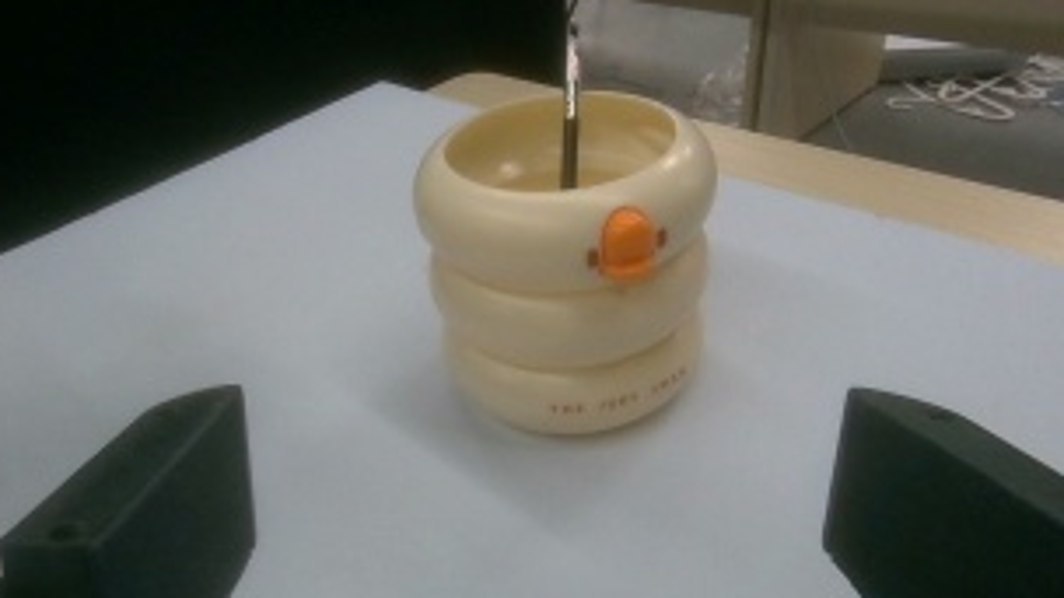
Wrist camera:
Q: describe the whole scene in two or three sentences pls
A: A cream, stacked-ring container with an orange duck-bill shape on its side stands on a pale blue-grey tabletop, with a slim metallic-looking stick poking out of it. Two dark gripper fingers come in from the lower left and lower right. Behind the table there's a light wood edge, some white cable on the right and a black area at the upper left.
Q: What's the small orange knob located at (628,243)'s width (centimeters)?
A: 1.8 centimeters
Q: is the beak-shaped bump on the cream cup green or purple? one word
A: Orange
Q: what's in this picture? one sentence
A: A cream ringed cup with an orange beak-like bump and a thin stick standing in it sits on a pale blue-grey surface between two dark gripper fingers.
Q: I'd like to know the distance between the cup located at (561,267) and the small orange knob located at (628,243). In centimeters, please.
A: 2.1 centimeters
